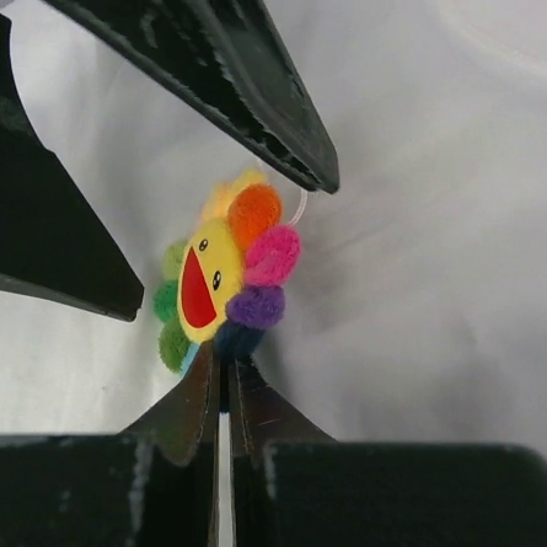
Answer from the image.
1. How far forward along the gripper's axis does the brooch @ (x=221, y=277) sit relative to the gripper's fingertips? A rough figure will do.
1 centimeter
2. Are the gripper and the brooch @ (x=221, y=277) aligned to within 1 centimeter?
no
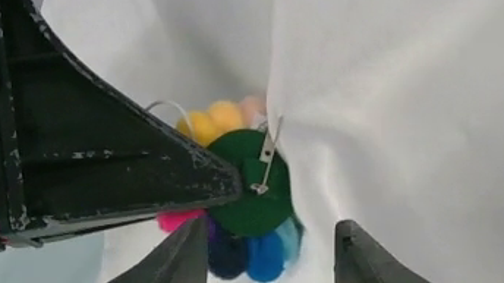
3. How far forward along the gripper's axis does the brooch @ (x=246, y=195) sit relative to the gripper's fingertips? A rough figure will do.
5 centimeters
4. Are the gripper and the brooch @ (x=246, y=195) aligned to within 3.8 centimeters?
no
